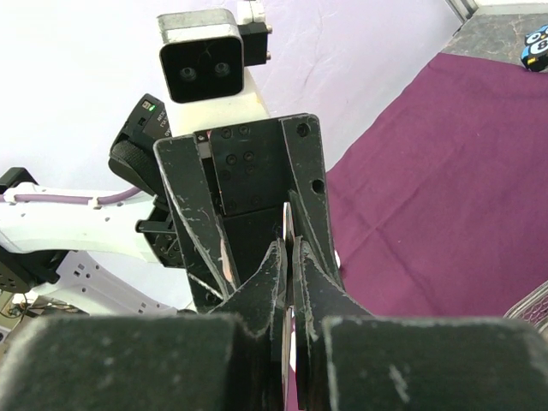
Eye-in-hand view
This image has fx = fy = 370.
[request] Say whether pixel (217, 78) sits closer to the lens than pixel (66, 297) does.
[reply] yep
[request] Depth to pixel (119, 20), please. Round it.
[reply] 27 in
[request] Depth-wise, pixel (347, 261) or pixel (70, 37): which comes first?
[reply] pixel (347, 261)
